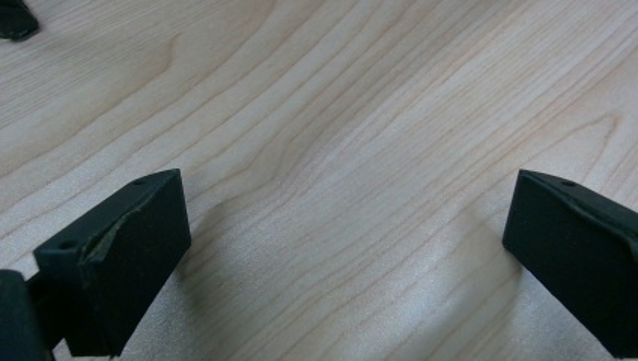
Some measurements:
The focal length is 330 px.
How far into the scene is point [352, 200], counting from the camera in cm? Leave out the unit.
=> 11.2
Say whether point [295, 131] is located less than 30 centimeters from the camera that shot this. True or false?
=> true
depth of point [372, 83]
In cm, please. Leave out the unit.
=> 13.3
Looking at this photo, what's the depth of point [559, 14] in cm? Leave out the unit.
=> 15.1
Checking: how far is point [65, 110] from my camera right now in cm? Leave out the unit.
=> 12.6
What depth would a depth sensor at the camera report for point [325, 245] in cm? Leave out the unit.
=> 10.5
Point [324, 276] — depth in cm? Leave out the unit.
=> 10.1
